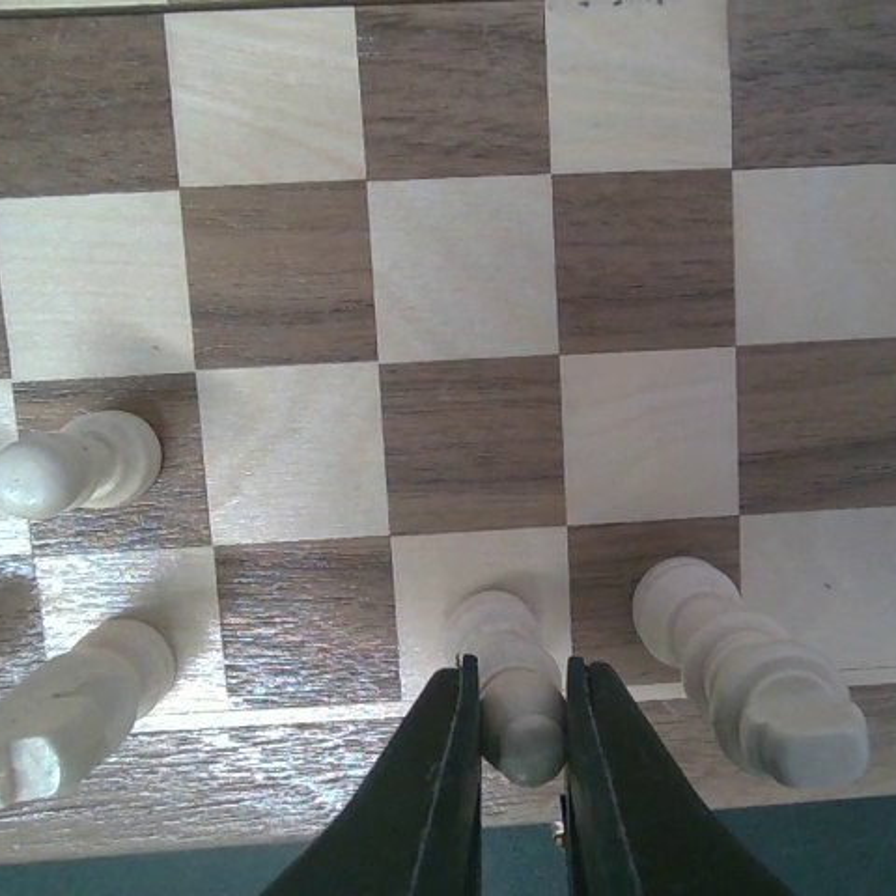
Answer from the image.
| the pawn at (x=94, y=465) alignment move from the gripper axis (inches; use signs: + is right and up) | [-2.5, 0.9] |
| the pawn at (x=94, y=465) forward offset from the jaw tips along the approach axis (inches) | 0.8 |
